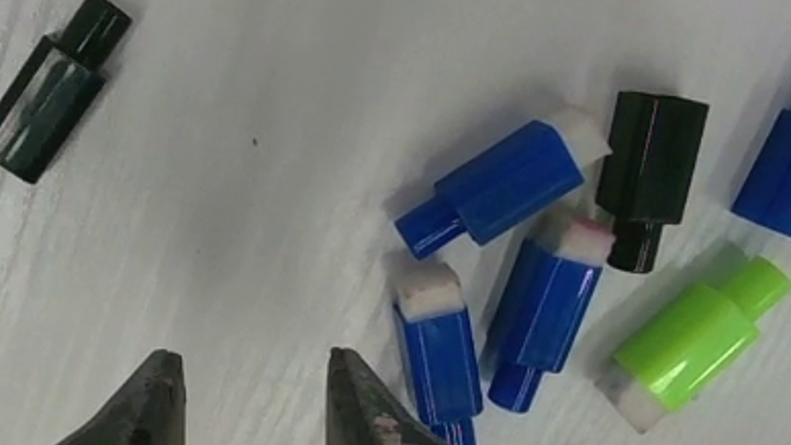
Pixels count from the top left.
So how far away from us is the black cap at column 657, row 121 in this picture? about 15.9cm
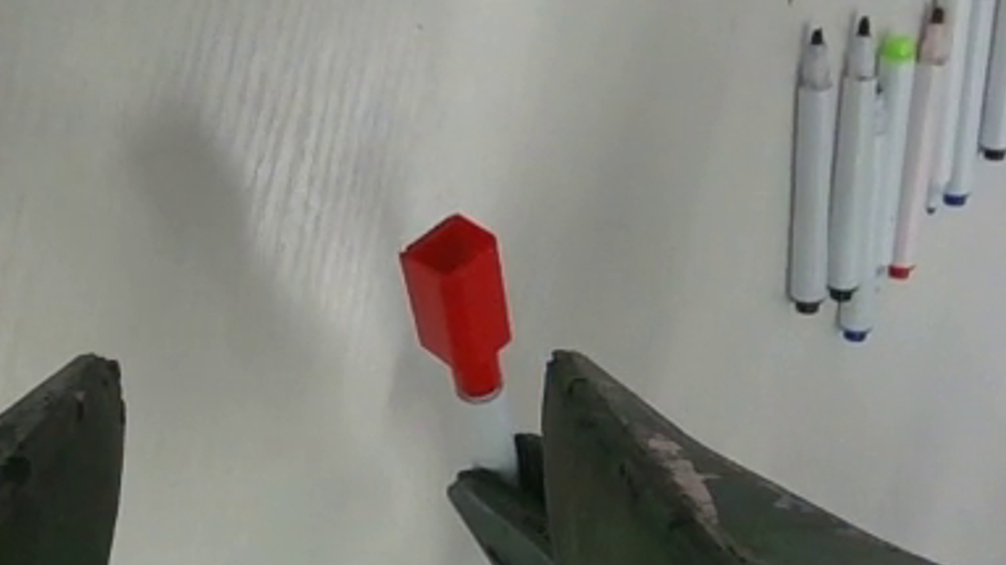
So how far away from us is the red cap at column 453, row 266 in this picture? about 18.3cm
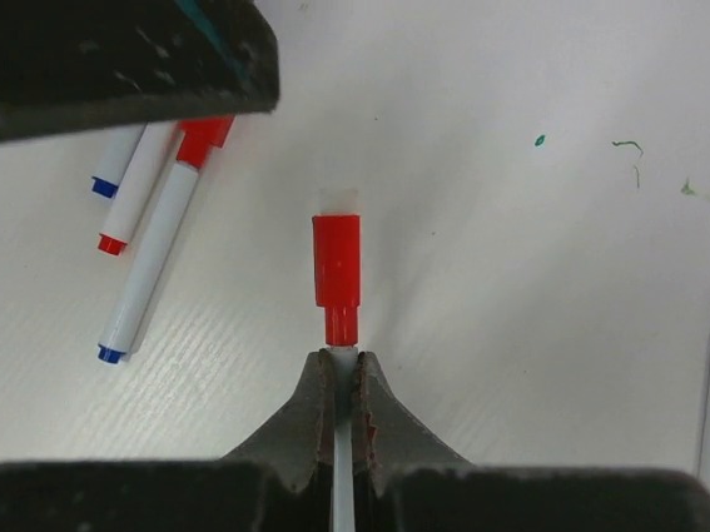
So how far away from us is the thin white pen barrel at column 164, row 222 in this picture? about 18.9cm
